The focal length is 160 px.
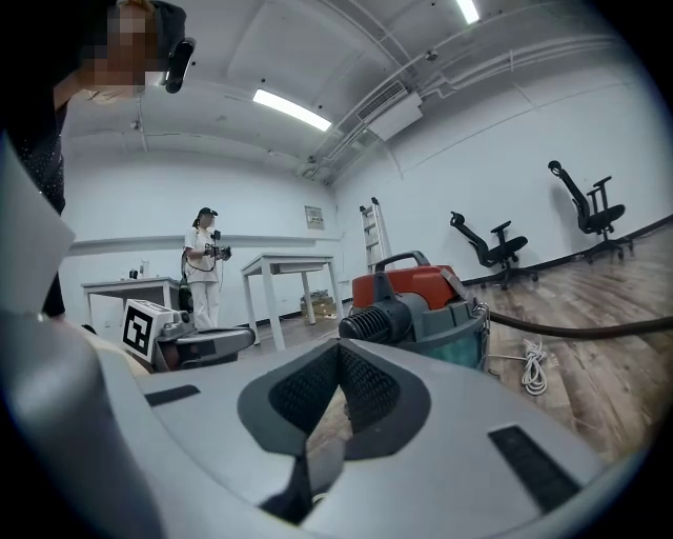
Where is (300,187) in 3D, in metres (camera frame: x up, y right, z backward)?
(1.901, -0.903, -3.532)

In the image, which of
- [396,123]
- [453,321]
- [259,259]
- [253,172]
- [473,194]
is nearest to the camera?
[453,321]

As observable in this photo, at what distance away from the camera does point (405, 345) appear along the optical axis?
0.746ft

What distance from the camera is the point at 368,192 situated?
3.320 metres

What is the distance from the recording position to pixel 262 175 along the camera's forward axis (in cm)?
293.8

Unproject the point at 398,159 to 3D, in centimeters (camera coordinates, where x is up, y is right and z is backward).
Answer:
(213.9, 119.6, -269.7)

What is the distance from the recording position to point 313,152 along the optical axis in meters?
2.868

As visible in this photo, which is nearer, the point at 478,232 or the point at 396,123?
the point at 478,232

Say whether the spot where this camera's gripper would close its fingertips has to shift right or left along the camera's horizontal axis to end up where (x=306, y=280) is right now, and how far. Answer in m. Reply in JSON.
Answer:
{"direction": "left", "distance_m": 0.443}

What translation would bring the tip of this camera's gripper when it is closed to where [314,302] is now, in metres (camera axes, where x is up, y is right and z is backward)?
(-0.619, -0.424, -2.825)

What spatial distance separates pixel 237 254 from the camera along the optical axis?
97.99 inches

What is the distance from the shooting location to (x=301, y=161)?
311.7 centimetres

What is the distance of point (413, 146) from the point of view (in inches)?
95.17

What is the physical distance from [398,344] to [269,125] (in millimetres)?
3766

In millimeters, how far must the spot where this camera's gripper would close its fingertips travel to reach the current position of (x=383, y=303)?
154

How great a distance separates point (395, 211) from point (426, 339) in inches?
122.04

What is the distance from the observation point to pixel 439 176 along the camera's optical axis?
86.77 inches

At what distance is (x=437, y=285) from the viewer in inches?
10.32

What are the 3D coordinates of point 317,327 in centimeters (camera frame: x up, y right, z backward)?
(-74.2, -25.3, -185.4)

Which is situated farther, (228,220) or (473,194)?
(228,220)

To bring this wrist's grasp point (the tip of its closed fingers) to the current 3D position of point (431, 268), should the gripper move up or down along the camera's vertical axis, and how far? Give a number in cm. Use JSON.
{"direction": "up", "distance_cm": 4.9}

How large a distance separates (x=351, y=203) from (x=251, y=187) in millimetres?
2268

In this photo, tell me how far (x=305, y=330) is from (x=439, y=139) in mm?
3710

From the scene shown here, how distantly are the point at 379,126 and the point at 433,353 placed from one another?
3.451 metres

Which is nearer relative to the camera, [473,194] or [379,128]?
[473,194]

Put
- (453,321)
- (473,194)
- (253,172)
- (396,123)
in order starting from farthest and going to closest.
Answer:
(253,172) → (396,123) → (473,194) → (453,321)

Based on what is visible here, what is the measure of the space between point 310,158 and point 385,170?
1574 mm
